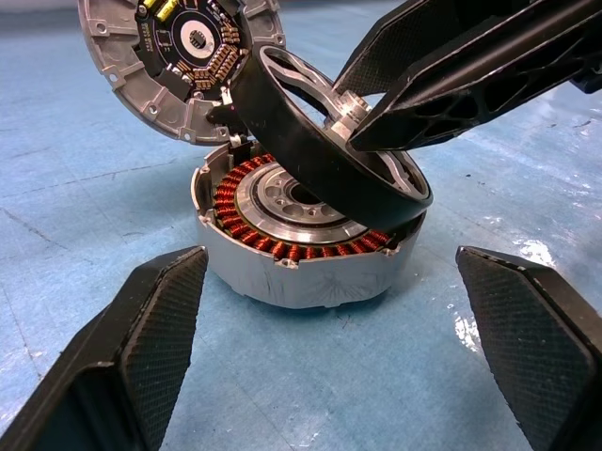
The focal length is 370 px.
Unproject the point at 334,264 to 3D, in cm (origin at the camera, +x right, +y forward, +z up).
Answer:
(1.1, 12.0, -1.2)

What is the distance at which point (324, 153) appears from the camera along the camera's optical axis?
0.099 meters

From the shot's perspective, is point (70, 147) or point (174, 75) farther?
point (70, 147)

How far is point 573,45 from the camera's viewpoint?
0.290ft

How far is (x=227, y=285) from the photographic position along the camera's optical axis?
150 millimetres

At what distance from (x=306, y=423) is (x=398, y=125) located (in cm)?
9.3

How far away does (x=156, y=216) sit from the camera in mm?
180

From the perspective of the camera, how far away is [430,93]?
0.100m

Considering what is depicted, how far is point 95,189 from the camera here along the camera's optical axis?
0.193 metres

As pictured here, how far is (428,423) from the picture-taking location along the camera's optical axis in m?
0.113

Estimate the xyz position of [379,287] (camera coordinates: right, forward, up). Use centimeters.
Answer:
(3.0, 13.7, -2.2)

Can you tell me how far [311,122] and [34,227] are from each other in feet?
0.475

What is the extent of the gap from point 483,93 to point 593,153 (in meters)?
0.240

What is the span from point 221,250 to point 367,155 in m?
0.059

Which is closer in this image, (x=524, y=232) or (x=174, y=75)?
(x=174, y=75)

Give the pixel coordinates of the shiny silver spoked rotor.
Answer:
[330,141]

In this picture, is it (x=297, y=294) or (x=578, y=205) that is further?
(x=578, y=205)

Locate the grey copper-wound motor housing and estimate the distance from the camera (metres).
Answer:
[302, 250], 0.133 metres

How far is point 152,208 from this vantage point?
184 millimetres
